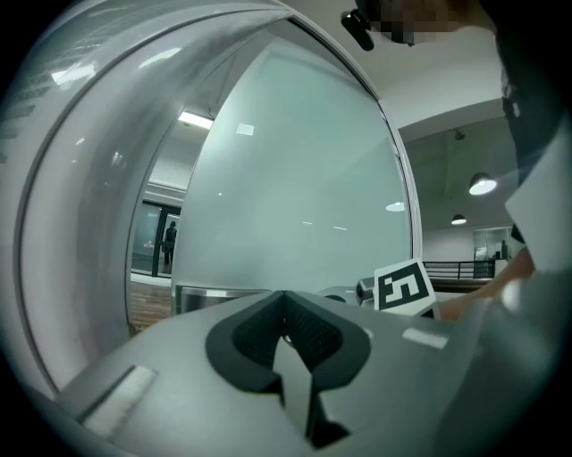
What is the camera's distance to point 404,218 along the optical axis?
47.2 centimetres

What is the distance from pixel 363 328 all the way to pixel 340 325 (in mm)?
11

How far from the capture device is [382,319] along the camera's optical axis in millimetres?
49

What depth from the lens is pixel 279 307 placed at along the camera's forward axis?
0.308ft

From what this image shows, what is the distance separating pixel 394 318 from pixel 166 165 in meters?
3.44

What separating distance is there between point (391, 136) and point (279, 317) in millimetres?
1011

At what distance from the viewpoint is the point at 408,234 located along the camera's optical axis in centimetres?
48.0

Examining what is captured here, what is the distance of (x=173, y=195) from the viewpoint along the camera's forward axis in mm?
2248

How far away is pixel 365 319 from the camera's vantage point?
52mm

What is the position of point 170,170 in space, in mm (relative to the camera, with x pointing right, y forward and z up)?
(-2338, 2120, 1161)

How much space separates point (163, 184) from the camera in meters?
2.03

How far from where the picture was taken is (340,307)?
69 millimetres

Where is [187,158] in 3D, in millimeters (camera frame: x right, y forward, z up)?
(-2129, 2354, 1493)

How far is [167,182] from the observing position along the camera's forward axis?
209.1cm

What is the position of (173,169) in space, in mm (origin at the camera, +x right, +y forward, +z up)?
(-2291, 2173, 1193)
